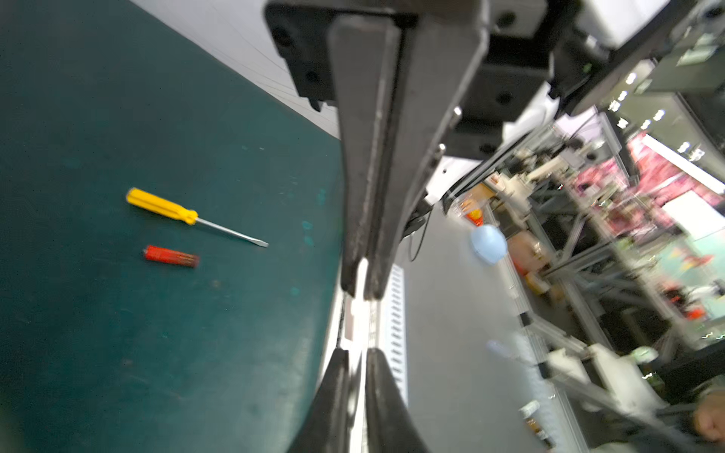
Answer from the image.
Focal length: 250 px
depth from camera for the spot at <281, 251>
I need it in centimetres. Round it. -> About 36 centimetres from the camera.
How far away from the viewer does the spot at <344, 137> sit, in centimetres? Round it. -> Somewhere near 8 centimetres.
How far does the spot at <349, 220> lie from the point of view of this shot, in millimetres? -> The depth is 90 millimetres.
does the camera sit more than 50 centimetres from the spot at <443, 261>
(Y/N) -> Y.
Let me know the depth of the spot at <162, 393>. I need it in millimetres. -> I'd say 216 millimetres.
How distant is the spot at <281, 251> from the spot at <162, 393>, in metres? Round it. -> I'd say 0.18 metres.
